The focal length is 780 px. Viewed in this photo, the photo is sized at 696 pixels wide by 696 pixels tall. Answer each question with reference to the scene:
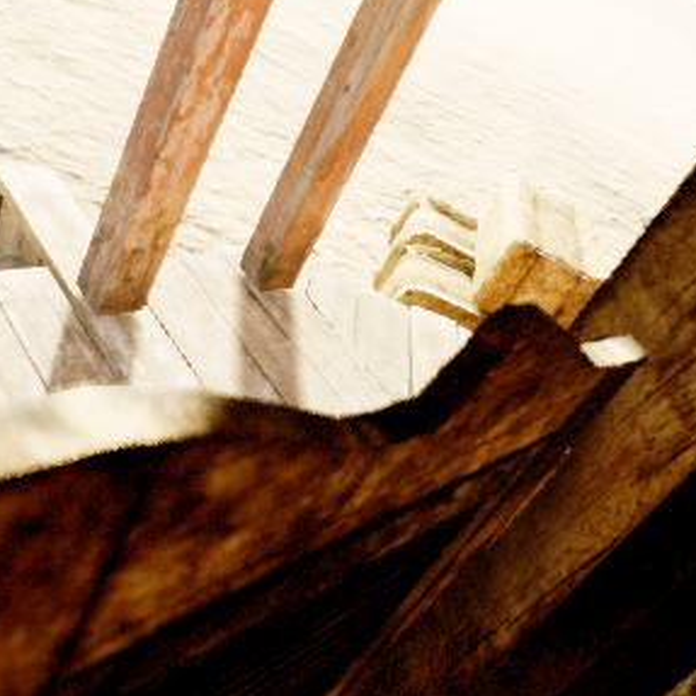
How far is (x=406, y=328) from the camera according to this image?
3.44m

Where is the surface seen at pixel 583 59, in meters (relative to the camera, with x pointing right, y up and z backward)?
(4.07, 5.01, -12.73)

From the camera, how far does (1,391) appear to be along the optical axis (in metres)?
2.27

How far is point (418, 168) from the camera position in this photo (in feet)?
19.6

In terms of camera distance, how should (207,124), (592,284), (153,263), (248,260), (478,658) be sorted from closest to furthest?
(478,658) < (207,124) < (153,263) < (248,260) < (592,284)

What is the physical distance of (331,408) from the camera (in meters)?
2.83

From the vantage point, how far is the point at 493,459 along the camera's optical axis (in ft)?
1.74

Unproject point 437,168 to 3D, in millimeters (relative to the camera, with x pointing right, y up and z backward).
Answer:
(734, 1481, -6139)

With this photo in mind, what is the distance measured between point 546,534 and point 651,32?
23176 millimetres

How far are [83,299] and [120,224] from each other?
354 mm

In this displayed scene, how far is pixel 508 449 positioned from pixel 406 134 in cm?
617

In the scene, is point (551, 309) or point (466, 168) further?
point (466, 168)

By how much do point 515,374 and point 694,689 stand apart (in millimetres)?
489

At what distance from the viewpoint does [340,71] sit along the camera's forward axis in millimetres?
2644

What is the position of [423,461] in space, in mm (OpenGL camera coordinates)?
(41, -58, -426)

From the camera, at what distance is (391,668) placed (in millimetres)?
919

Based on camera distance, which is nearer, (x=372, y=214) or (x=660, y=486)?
(x=660, y=486)

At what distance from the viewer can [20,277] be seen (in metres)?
2.62

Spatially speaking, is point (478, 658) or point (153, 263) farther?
point (153, 263)

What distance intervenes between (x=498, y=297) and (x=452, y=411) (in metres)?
3.41

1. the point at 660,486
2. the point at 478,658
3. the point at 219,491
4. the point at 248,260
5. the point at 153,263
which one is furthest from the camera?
the point at 248,260

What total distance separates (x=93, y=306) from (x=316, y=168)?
92 cm

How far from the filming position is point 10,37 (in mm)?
4669
